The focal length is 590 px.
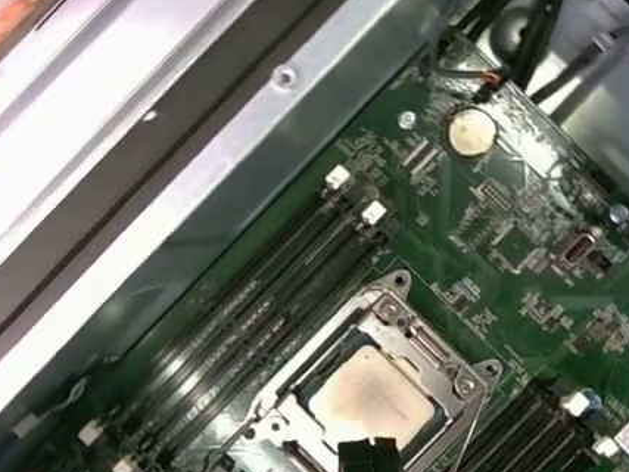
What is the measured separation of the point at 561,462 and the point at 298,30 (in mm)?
220

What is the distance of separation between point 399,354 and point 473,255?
2.10 inches

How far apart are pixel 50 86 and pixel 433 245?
7.68 inches

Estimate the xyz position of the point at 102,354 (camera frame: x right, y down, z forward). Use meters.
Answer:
(-0.086, 0.048, 0.241)

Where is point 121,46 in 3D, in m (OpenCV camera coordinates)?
(-0.092, -0.090, 0.281)

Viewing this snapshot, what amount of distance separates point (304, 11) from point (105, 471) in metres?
0.23

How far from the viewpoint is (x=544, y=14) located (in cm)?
25.7

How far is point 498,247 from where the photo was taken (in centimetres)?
25.2

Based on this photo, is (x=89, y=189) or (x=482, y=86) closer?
(x=89, y=189)

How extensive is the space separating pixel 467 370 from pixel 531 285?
0.05 m

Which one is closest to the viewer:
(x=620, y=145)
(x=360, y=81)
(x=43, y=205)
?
(x=360, y=81)

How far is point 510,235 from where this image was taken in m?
0.25

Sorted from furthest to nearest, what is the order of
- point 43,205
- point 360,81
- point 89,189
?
point 43,205
point 360,81
point 89,189

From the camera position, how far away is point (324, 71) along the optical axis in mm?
105

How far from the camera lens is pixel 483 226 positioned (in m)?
0.25

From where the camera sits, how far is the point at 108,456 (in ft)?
0.80

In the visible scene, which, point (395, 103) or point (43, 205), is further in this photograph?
point (43, 205)

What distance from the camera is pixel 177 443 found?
257 millimetres

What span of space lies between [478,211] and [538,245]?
3.0 centimetres

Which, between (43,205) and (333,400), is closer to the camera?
(333,400)

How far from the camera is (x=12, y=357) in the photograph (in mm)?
108

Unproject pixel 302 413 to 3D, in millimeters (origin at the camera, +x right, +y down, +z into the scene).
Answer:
(-5, 75, 248)

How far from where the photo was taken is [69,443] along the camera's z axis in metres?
0.26
